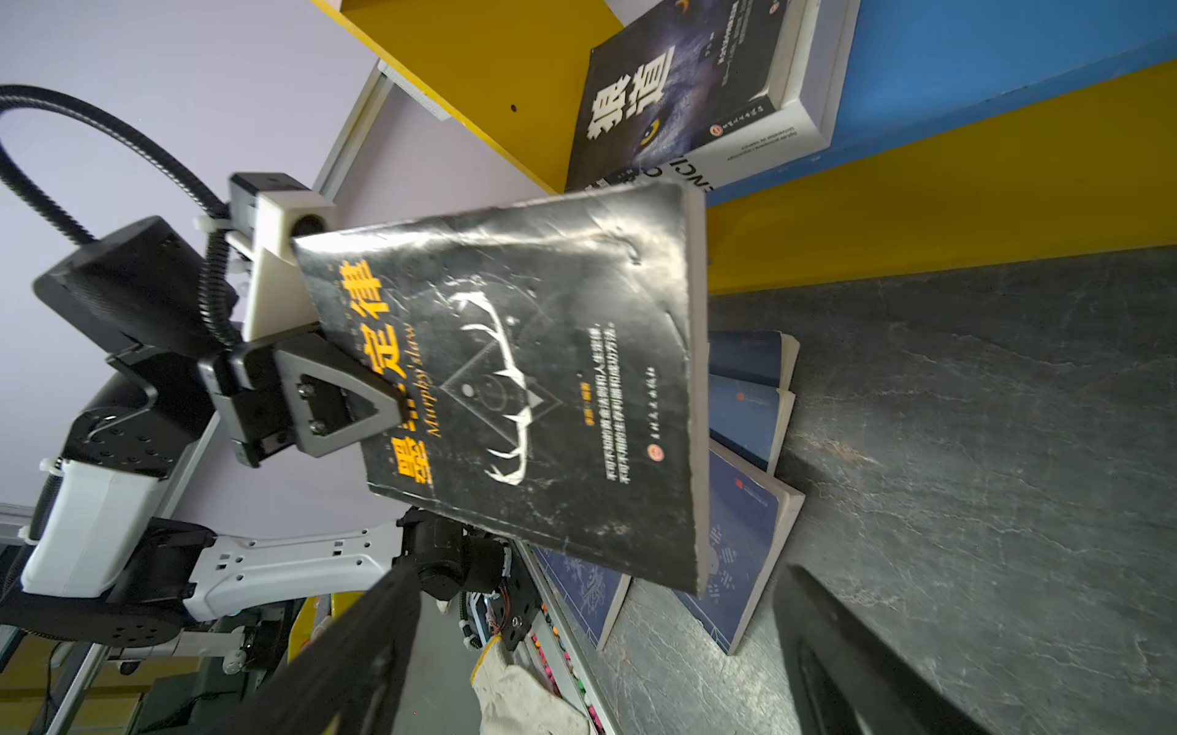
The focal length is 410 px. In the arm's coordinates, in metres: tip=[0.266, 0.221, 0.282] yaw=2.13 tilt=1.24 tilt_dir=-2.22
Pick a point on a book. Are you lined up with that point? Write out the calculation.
Book: at (529, 315)
Spot straight below the gripper: (916, 634)
Error right in the picture ≈ -0.030 m
Error up in the picture ≈ 0.095 m
Picture right, in the arm's axes = (cos(yaw), sin(yaw)) = (cos(2.13), sin(2.13)) = (-0.531, 0.848)
Picture up, in the arm's axes = (-sin(yaw), cos(yaw)) = (-0.848, -0.531)
Move = error right · picture right + error up · picture up = -0.030 · (-0.531, 0.848) + 0.095 · (-0.848, -0.531) = (-0.065, -0.076) m
Target = tip + move = (0.266, 0.221) + (-0.065, -0.076) = (0.201, 0.145) m
Length of the move = √((-0.065)² + (-0.076)²) = 0.100 m
Lined up (within 0.02 m)? 0.100 ≥ 0.02, so no
